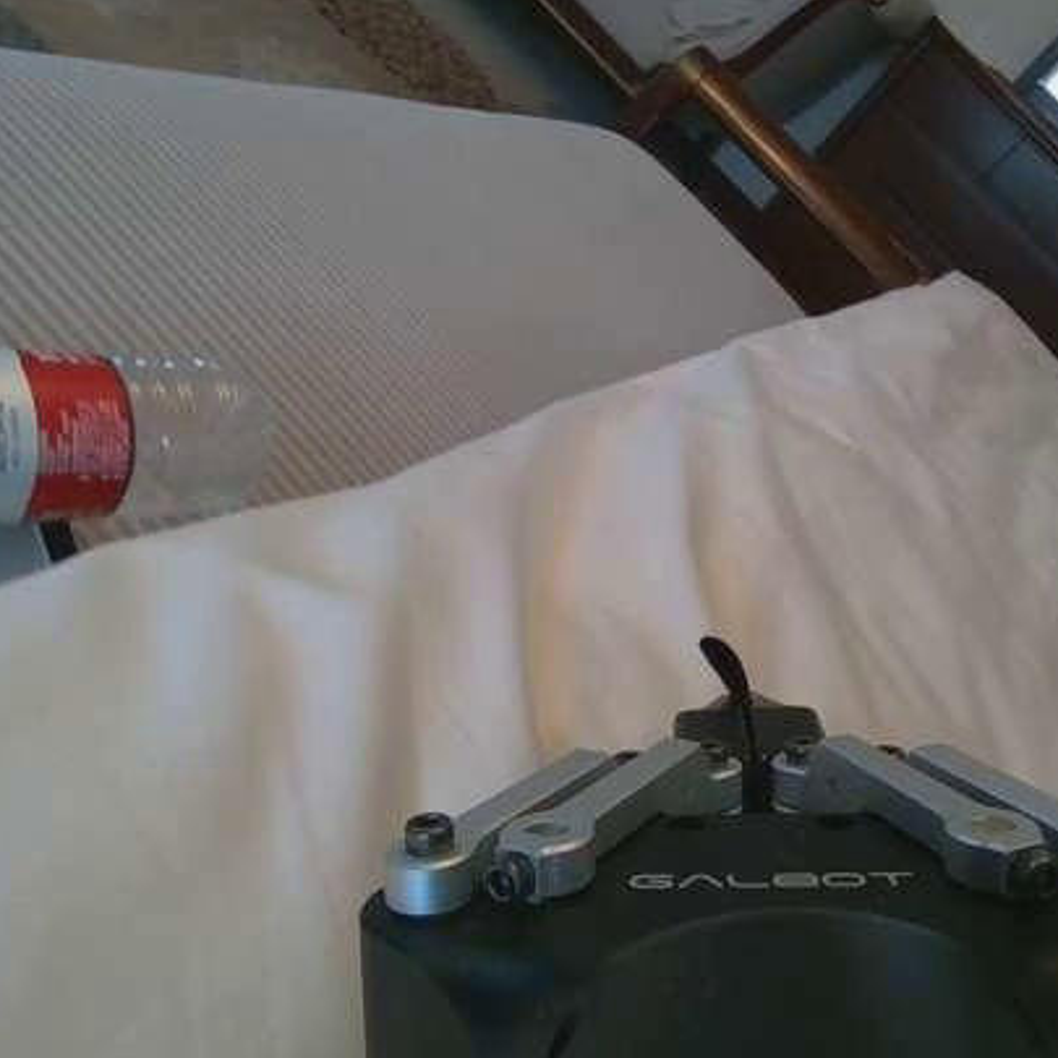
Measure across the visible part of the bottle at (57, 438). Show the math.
Physical span ≈ 5.6 cm
Opposite edges: (57, 356), (57, 515)
Span in pixels = 515 - 356 = 159 px
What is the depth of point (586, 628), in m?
0.289
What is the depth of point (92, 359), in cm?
37.6
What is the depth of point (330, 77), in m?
1.979
